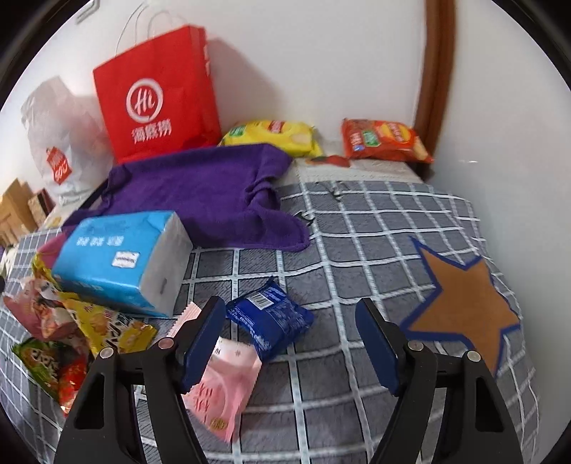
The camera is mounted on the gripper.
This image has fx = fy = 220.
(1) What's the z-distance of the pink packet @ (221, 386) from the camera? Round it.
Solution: I'd estimate 10 centimeters.
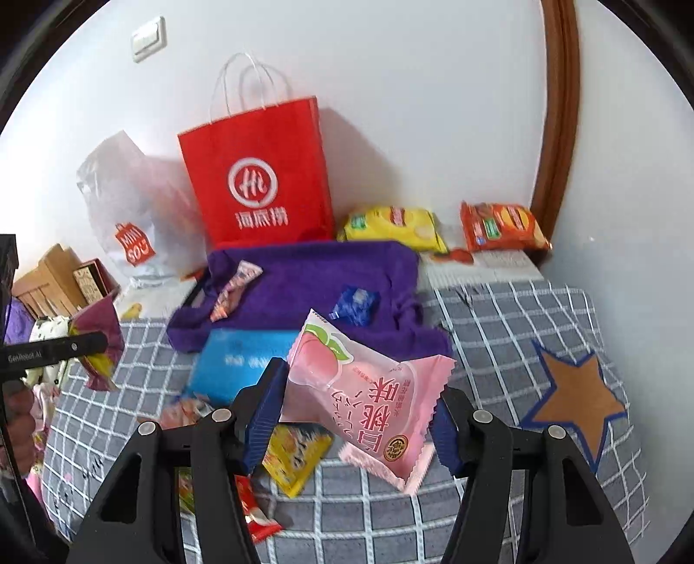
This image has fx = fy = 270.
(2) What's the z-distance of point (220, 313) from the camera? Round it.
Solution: I'd estimate 35 centimeters.
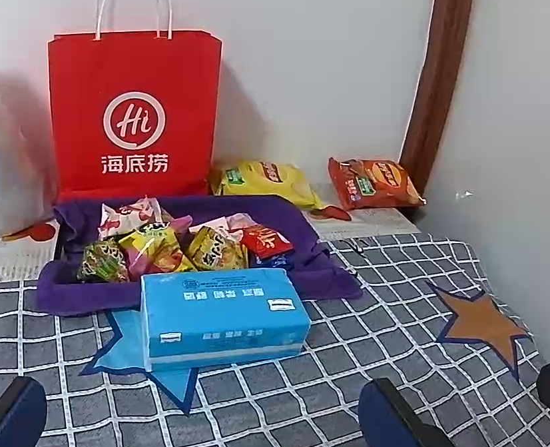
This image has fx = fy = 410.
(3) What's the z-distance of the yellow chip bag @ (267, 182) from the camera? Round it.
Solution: I'd estimate 68 centimeters.
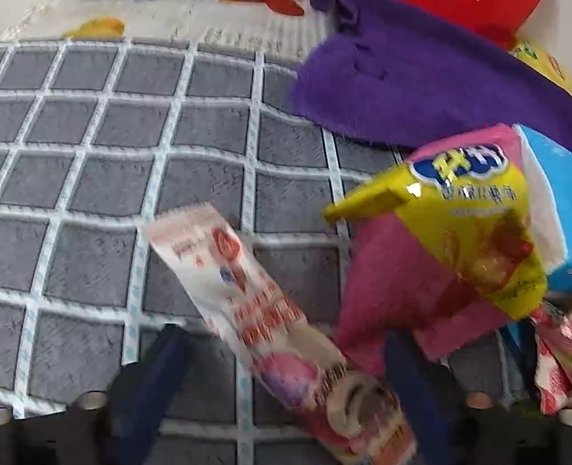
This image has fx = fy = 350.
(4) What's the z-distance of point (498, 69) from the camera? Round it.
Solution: I'd estimate 31 centimeters.
